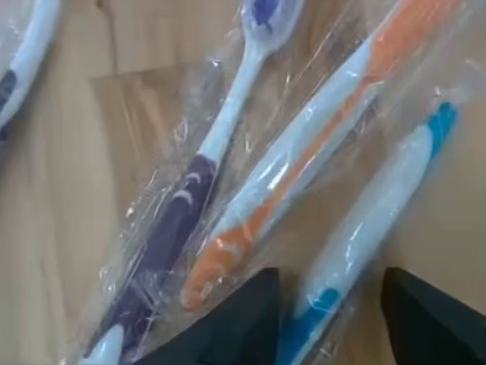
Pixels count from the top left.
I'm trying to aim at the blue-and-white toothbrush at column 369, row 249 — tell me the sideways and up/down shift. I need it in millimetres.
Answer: Right by 8 mm; up by 9 mm.
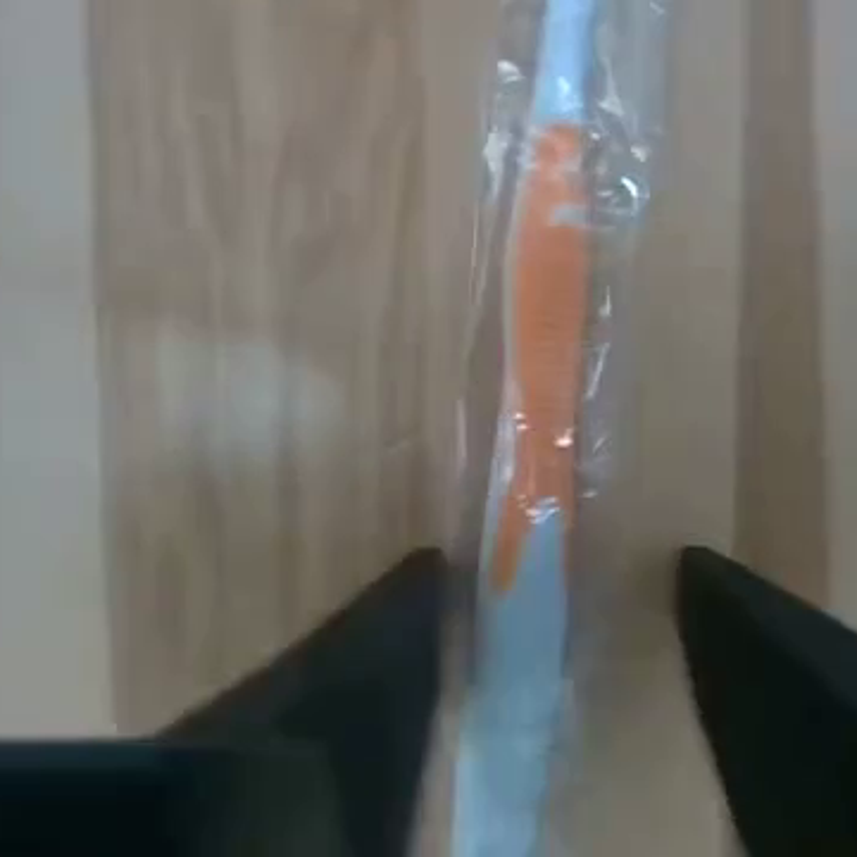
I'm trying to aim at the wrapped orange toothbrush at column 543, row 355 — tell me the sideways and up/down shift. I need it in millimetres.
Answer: Left by 5 mm; up by 34 mm.
